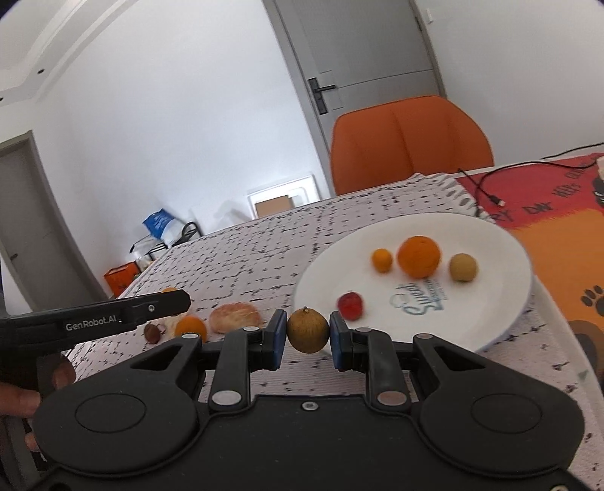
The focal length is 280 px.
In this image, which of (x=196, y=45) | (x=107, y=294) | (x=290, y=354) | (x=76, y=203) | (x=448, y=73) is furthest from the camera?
(x=107, y=294)

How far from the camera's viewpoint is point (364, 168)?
72.1cm

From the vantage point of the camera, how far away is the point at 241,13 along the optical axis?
4.133 feet

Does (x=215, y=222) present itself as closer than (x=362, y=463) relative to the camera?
No

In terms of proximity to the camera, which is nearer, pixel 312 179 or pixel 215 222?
pixel 312 179

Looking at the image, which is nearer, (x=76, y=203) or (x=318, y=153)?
(x=318, y=153)

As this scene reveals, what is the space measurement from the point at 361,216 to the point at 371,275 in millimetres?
166

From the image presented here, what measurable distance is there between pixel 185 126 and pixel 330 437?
202.3cm

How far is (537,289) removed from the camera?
180 mm

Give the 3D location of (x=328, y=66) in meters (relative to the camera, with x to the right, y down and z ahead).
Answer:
(0.108, -1.073, 1.404)

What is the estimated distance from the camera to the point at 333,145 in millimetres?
721

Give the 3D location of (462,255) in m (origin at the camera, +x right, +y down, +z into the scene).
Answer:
(0.135, 0.006, 0.224)

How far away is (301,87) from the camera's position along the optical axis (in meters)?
1.478

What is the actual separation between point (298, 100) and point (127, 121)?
1.332 metres

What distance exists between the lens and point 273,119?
5.264ft

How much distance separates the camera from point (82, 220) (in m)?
2.084

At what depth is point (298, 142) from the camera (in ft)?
5.430

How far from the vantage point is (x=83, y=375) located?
0.273 m

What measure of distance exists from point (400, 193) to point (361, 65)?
1.355m

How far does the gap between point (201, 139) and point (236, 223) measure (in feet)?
2.069

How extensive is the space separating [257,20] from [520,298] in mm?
1888

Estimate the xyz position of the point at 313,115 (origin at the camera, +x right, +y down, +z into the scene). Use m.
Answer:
(0.019, -0.798, 1.558)

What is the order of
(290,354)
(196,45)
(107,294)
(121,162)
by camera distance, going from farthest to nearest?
(107,294)
(121,162)
(196,45)
(290,354)
